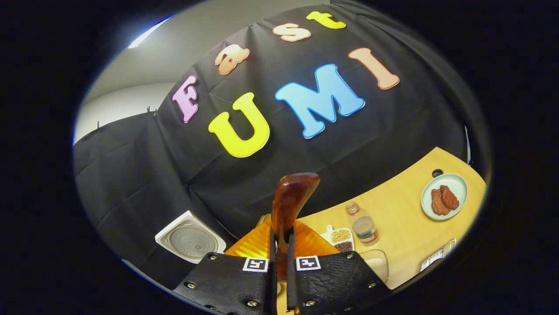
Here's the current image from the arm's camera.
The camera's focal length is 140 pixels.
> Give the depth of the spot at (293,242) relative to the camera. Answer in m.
It's 0.088 metres away.
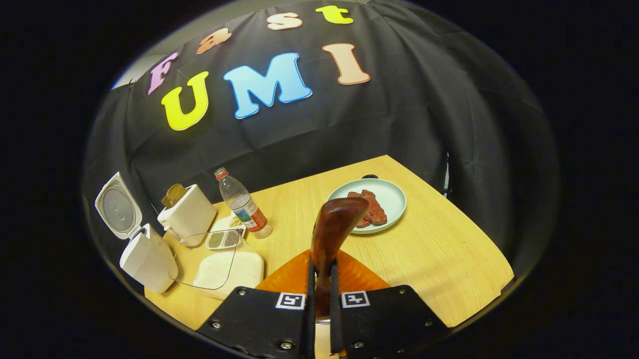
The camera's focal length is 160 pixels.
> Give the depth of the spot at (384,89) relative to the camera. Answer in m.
It's 0.592 metres away.
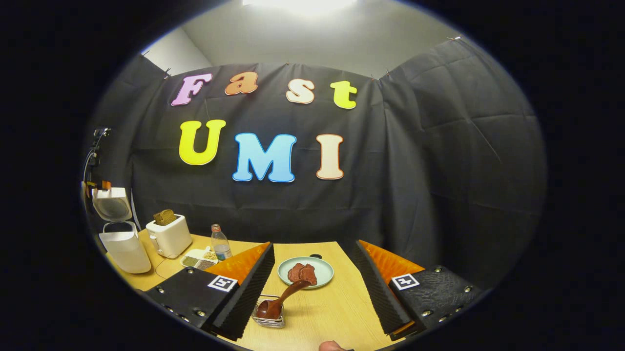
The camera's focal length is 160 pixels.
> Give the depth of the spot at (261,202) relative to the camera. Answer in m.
It's 0.826 metres away.
